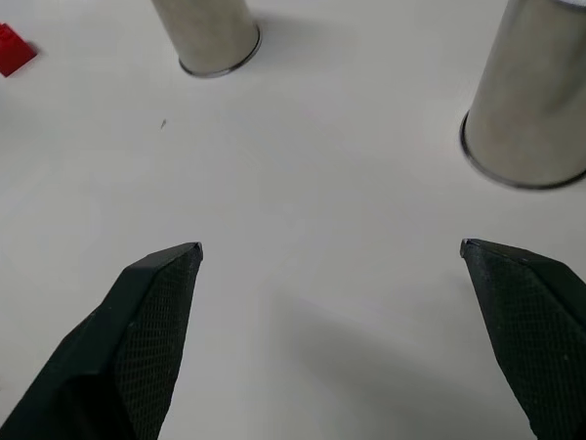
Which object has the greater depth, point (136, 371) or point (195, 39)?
point (195, 39)

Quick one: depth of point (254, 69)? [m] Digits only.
0.240

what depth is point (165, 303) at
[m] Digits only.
0.075

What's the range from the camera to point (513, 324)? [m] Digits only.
0.079

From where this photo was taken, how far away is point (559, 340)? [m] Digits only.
0.065

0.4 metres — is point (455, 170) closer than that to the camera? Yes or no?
yes

